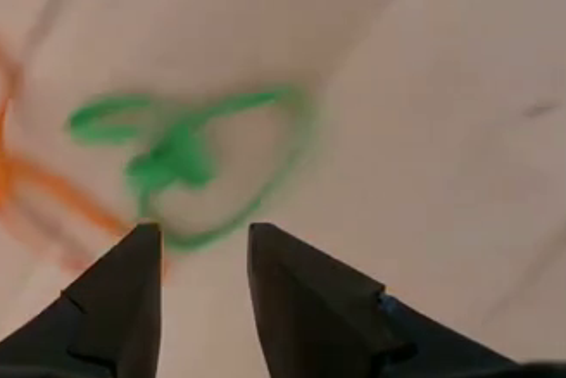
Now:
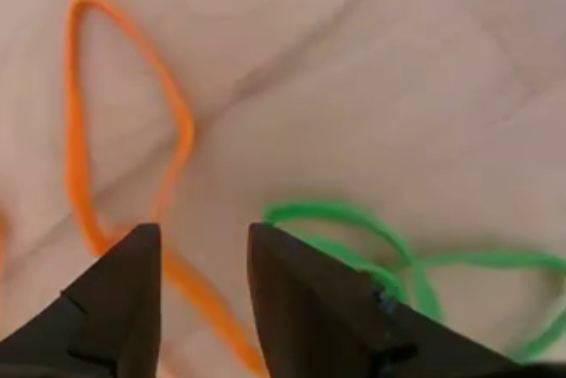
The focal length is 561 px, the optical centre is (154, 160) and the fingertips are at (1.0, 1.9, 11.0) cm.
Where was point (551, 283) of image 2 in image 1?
[289, 110]
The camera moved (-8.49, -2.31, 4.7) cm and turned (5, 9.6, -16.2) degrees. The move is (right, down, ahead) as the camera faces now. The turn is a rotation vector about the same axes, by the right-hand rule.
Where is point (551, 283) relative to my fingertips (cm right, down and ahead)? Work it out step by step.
In image 1: (289, 110)
Lens distortion: small
Without the rotation = (289, 110) rotated by (-5, -9.6, 16.2) degrees = (195, 185)
Shift in x = 195 − 551 = -356 px
Pixels from centre = 195 − 154 = 41 px
Depth = (focal length × move right − pixels from centre × move ahead) / shift = (561 × (-8.49) − 41 × 4.7) / (-356) = (-4762.89 − 192.7) / (-356) = -4955.59 / (-356) = 13.9 cm
Right of the camera ≈ 10.0 cm
Down from the camera ≈ 3.1 cm
Offset = (right, down, depth) − fingertips = (10.0, 3.1, 13.9) − (1.0, 1.9, 11.0) = (9.0, 1.2, 2.9) cm
Between the fingers? no
